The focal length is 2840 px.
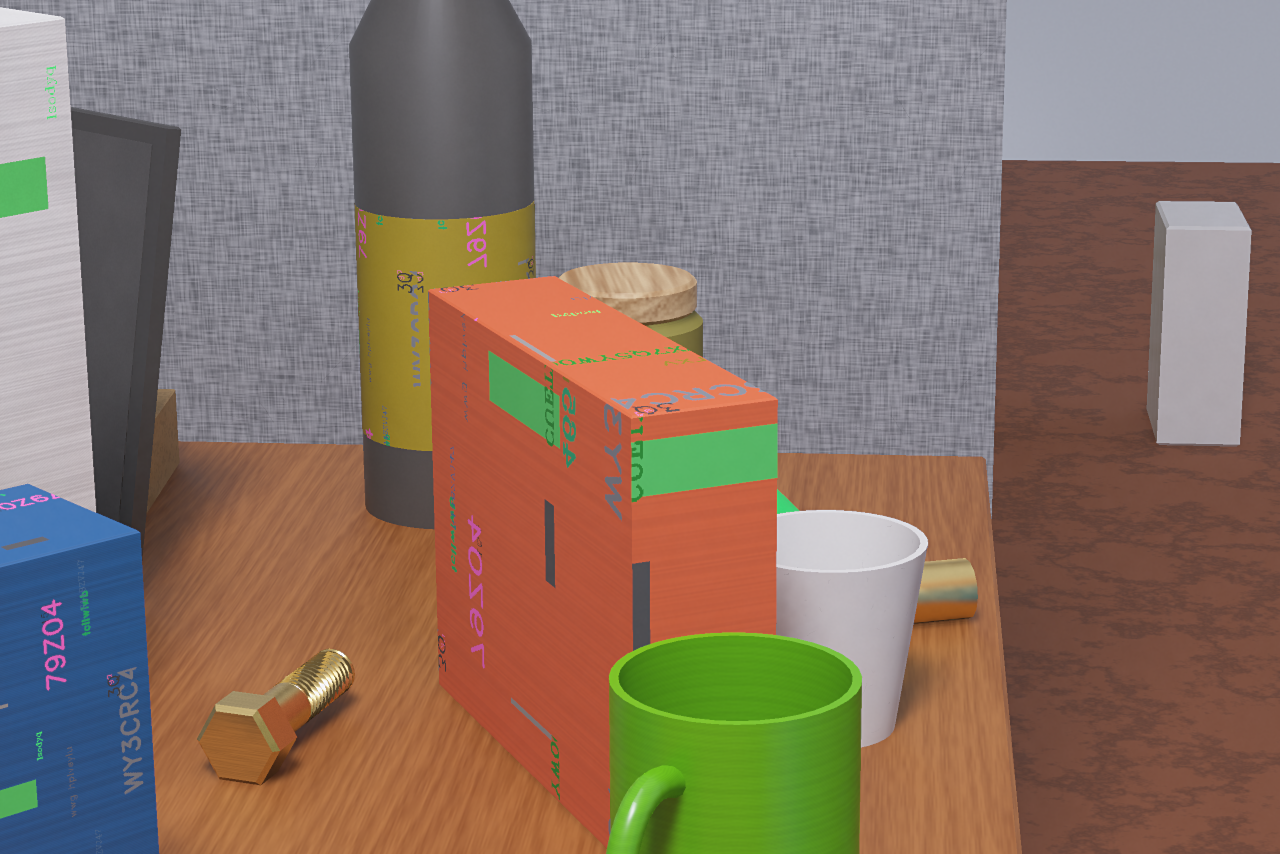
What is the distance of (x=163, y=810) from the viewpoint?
42.16 inches

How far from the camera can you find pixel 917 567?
1110 millimetres

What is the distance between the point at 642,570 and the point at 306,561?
40.0 cm

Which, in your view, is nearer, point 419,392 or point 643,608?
point 643,608

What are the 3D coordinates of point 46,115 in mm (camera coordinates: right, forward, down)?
(-217, 1039, -114)

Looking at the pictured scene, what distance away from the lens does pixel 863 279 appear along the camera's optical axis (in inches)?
64.90

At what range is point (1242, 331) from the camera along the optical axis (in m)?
3.68

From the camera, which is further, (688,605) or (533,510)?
(533,510)

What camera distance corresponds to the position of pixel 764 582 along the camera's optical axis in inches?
39.45

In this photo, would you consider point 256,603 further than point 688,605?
Yes

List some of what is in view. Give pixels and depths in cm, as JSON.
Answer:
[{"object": "box", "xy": [584, 514], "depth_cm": 101.4}]

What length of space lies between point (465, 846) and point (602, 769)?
0.193 feet

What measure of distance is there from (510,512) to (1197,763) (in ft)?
5.77

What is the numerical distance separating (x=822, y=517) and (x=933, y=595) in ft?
0.36

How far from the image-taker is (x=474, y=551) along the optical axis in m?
1.13

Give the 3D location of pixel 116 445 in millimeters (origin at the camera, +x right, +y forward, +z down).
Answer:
(-237, 1287, 8)

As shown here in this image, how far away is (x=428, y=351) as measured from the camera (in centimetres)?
136.7

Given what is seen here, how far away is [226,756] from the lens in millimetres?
1092
